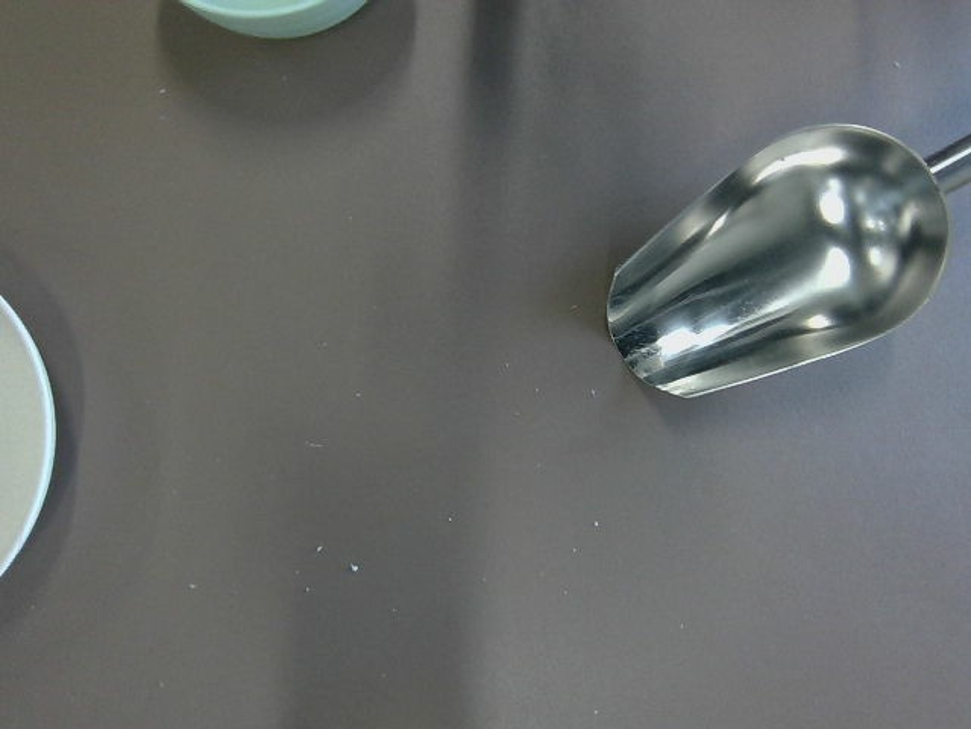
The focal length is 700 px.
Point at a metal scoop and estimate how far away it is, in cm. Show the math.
Location: (813, 249)
Edges: (607, 312), (942, 200)
Span in pixels = sqrt((942 - 607)^2 + (312 - 200)^2) = 353 px
Real span ≈ 15.5 cm
Depth = focal length * real span / span in pixels = 700 * 15.5 / 353 = 30.7 cm
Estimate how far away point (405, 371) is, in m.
0.345
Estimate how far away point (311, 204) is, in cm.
35.4
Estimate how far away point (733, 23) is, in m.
0.354
